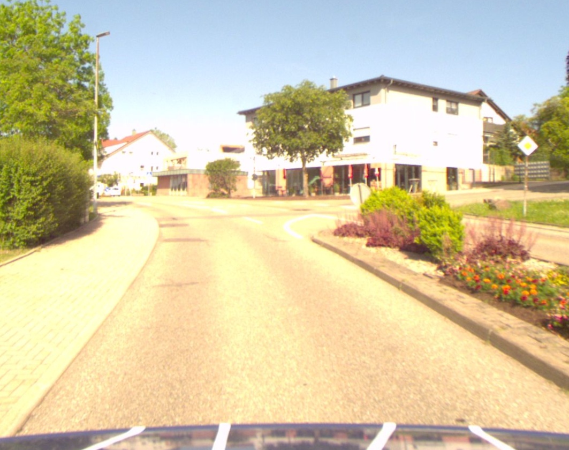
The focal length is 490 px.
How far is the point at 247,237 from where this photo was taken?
13.2 m

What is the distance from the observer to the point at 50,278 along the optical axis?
7374 mm

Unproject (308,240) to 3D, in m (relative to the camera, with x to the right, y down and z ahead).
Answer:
(0.47, 0.36, 12.18)

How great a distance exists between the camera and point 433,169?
41.9 m

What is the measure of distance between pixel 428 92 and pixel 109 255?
36.7 meters

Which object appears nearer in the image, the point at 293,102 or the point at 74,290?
the point at 74,290

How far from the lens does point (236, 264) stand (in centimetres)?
914

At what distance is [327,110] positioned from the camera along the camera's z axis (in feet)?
106

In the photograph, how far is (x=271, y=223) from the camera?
55.7 feet

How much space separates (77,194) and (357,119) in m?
31.0

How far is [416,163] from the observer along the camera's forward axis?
40546 millimetres

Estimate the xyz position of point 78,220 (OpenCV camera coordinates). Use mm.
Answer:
(-5811, -115, 13008)

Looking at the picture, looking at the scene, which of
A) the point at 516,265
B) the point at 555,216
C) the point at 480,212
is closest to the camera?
the point at 516,265

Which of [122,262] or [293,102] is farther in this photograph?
[293,102]

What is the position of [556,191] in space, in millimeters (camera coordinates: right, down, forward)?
(16448, -2252, 32448)

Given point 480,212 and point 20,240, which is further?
point 480,212

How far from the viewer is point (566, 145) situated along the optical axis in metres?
45.6

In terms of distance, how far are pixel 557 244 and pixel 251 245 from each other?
705 cm

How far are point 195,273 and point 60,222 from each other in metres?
4.10

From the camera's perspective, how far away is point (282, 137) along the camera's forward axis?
33074mm

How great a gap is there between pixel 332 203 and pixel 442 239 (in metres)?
21.3

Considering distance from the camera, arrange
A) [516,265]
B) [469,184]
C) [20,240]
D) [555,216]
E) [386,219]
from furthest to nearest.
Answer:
[469,184] → [555,216] → [386,219] → [20,240] → [516,265]

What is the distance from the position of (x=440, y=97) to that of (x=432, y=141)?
3.94 meters
